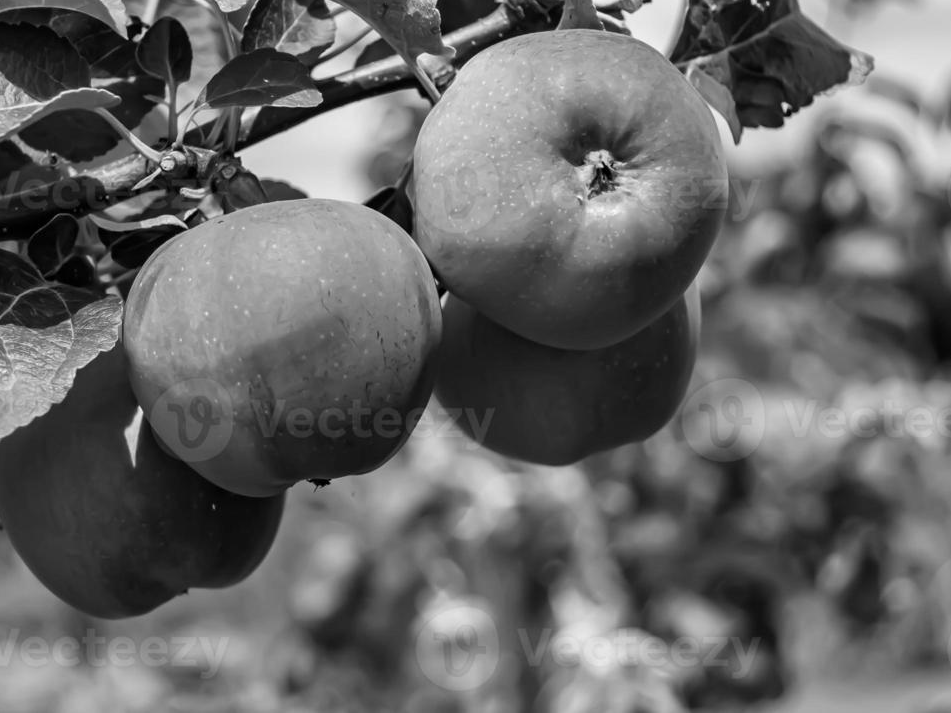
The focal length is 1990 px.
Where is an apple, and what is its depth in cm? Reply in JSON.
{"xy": [570, 187], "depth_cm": 46.1}
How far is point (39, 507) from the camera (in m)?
0.50
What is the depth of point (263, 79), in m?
0.47
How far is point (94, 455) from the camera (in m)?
0.49
